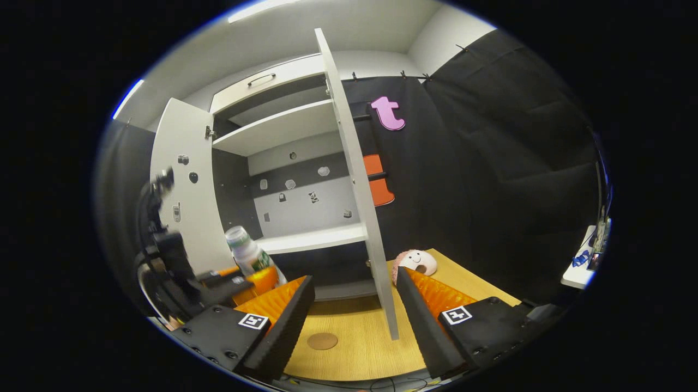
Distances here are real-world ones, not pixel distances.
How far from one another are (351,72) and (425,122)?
0.806 meters

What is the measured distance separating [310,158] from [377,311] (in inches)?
31.96

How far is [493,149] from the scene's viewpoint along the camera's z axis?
2.195 feet

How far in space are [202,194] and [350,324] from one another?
738 millimetres

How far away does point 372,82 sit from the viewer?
1.008 metres

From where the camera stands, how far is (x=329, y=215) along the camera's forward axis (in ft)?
2.692

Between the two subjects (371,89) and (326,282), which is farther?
(371,89)

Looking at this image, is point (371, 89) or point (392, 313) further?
point (371, 89)

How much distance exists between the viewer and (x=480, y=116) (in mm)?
678

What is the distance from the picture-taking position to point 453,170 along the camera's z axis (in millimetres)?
931

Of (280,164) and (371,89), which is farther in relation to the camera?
(371,89)

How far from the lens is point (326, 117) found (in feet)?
1.915

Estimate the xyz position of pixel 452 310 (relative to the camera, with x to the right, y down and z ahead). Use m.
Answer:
(0.054, 0.066, 0.063)

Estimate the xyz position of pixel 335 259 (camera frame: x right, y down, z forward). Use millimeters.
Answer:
(-75, 357, 878)

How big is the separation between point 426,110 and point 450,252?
108.2 centimetres

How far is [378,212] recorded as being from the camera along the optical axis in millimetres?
968

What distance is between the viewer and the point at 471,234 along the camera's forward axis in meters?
0.883

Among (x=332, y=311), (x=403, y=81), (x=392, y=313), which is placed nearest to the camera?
(x=392, y=313)

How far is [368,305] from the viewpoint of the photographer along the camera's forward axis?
1.945ft

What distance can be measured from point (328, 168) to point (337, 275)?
1.851ft

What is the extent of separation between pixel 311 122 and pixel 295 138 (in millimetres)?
170

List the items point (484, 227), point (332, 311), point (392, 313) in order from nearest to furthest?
point (392, 313) → point (332, 311) → point (484, 227)

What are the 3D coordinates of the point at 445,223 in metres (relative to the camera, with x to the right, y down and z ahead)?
(0.580, 0.159, 0.938)
